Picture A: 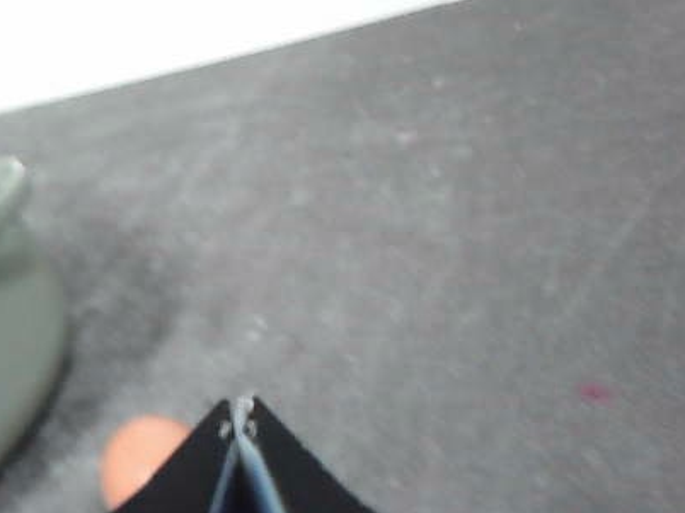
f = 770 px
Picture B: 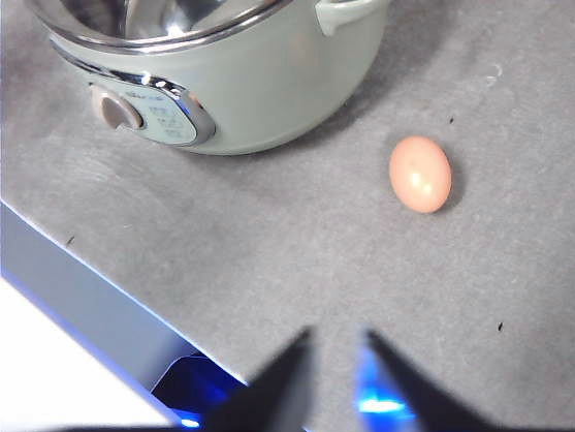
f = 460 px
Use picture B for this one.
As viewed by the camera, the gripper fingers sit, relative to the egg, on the left.
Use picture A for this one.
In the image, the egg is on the left.
